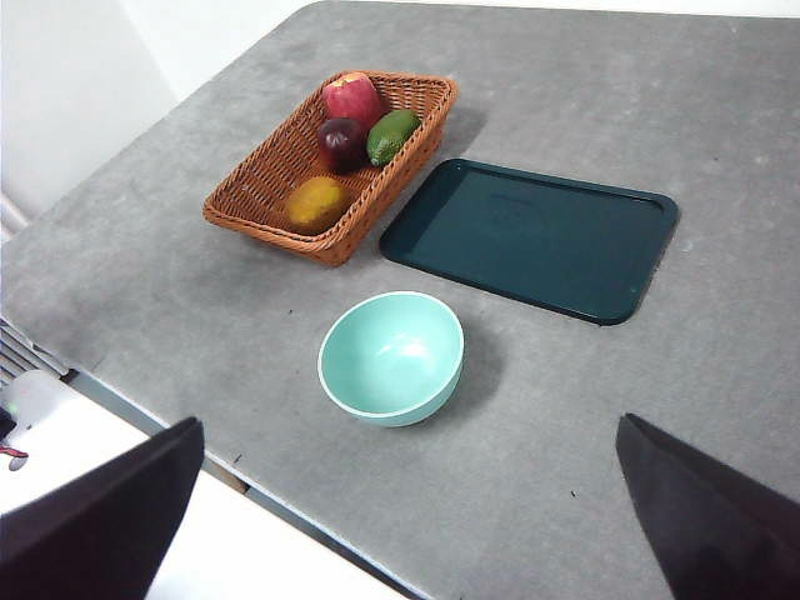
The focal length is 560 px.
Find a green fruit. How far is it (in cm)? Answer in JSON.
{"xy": [391, 135], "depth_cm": 64.0}
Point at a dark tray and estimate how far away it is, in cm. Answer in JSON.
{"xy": [531, 238], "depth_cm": 56.4}
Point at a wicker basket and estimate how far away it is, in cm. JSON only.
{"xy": [256, 206], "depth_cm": 67.2}
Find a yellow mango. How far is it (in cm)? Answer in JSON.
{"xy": [315, 201], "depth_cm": 60.1}
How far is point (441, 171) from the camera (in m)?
0.664
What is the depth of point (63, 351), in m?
0.616
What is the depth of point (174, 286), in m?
0.645
